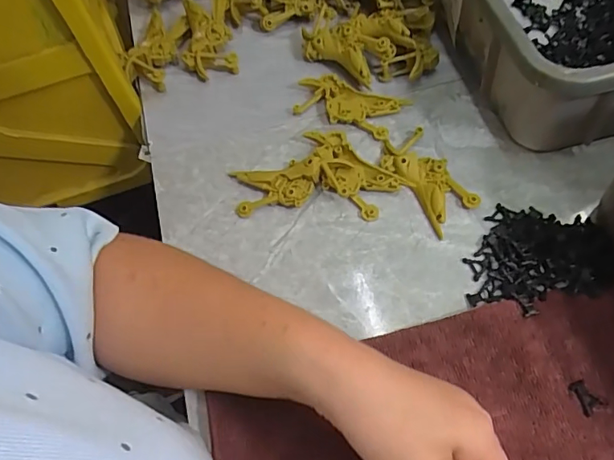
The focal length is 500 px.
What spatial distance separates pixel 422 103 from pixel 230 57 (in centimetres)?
19.6

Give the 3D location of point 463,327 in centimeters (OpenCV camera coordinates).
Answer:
(11.0, 6.9, 34.3)

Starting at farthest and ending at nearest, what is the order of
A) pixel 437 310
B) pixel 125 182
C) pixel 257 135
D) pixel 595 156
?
pixel 125 182 → pixel 257 135 → pixel 595 156 → pixel 437 310

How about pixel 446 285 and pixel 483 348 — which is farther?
pixel 446 285

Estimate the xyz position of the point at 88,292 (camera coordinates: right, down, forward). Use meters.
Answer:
(-0.130, 0.038, 0.312)

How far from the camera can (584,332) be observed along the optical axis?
33.6 cm

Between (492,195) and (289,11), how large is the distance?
0.296 m

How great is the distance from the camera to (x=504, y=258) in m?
0.370

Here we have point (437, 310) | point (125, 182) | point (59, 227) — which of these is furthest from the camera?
point (125, 182)

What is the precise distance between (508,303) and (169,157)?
32.0cm

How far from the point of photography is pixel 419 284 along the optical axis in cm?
37.4

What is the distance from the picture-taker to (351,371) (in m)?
0.246

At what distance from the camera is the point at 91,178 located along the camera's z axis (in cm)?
56.7

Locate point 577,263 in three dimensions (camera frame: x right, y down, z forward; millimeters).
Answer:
(199, 25, 354)

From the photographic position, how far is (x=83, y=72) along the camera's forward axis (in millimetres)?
467

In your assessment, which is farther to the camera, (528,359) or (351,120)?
(351,120)

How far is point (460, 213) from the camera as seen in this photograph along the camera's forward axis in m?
0.405

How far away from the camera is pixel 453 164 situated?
0.434 m

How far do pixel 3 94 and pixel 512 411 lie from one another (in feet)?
1.598

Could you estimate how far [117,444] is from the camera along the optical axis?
0.229m

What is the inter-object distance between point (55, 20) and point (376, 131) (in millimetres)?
277

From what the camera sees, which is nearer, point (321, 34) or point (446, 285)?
point (446, 285)

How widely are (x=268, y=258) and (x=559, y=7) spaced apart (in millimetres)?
409
